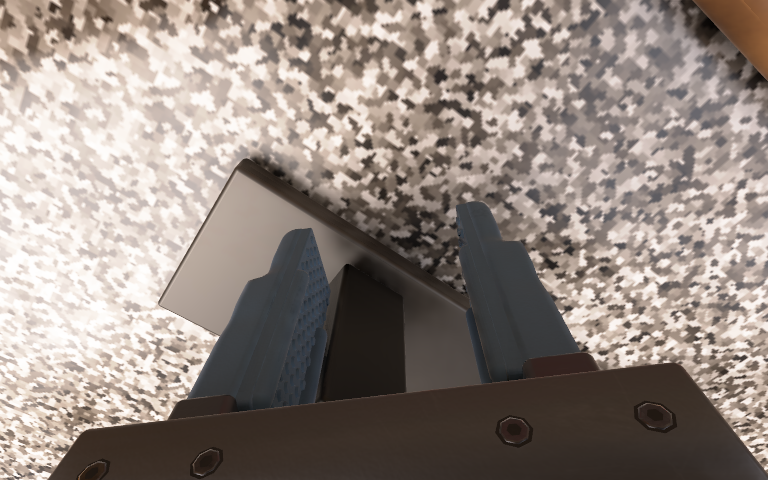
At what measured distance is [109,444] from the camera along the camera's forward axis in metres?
0.068

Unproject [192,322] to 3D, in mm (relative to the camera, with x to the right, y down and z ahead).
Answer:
(-86, 37, 194)

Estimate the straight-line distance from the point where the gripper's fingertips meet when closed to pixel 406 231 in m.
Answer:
0.031

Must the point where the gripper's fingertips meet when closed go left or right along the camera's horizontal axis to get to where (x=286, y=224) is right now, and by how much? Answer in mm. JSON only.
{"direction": "left", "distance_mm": 40}

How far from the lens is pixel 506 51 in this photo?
0.148 metres

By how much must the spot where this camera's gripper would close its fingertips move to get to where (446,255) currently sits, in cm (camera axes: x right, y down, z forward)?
(2.5, 0.3, 3.5)

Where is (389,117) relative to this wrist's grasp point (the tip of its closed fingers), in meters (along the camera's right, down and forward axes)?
(0.000, -0.049, 0.006)

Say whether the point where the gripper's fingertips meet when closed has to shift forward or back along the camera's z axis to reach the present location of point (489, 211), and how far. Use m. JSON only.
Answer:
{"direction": "back", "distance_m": 0.018}

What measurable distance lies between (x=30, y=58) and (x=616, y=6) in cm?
20.1

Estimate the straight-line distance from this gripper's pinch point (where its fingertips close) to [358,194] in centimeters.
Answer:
3.3

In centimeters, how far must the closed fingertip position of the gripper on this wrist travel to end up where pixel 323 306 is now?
3.0

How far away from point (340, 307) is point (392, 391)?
34 mm

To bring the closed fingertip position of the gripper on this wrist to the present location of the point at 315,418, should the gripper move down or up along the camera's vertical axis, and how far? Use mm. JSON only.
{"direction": "down", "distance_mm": 23}

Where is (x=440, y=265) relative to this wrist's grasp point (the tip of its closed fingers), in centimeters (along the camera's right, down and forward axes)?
(2.3, 0.8, 3.7)

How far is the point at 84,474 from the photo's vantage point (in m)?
0.063

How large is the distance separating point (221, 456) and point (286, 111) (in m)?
0.126

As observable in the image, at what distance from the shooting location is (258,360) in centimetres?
9.4

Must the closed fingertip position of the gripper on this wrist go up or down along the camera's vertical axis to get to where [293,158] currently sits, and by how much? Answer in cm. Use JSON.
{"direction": "up", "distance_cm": 3.5}

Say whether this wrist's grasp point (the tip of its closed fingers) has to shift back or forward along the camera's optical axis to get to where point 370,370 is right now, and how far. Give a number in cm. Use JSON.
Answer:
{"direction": "back", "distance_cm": 1.8}

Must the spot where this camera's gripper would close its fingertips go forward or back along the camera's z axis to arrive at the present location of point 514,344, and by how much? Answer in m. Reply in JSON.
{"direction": "back", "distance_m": 0.069}
